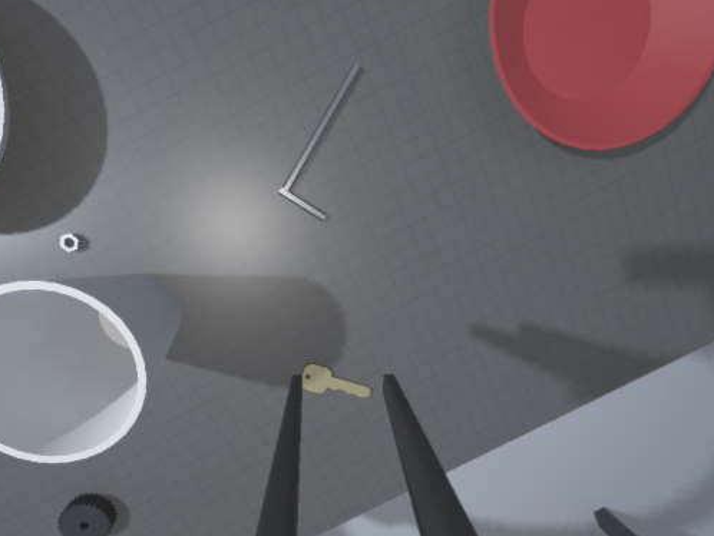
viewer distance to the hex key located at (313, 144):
24 cm.
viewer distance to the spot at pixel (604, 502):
113 cm.
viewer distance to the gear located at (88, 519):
23 cm.
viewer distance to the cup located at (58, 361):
18 cm.
